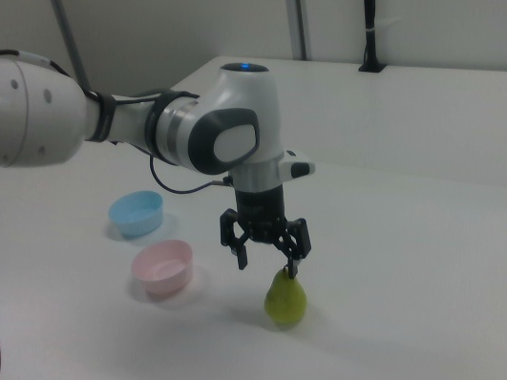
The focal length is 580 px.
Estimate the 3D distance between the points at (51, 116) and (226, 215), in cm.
40.0
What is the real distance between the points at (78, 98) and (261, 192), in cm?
33.9
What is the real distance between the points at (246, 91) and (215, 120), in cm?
7.0
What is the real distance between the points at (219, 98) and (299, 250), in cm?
27.8
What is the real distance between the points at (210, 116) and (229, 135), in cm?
3.5
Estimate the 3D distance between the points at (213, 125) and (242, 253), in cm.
29.8
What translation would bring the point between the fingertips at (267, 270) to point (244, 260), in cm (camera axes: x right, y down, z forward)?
-3.9, -1.6, 1.4
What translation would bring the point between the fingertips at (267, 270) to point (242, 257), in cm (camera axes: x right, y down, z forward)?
-4.2, -2.1, 0.7
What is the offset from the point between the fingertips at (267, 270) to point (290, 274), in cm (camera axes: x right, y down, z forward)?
3.8, 0.2, -3.1
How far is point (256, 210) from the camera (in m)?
0.870
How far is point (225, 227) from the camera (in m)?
0.940
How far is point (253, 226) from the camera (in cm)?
91.5
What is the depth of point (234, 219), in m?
0.935
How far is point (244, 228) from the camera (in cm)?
92.7
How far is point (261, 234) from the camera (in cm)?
91.8
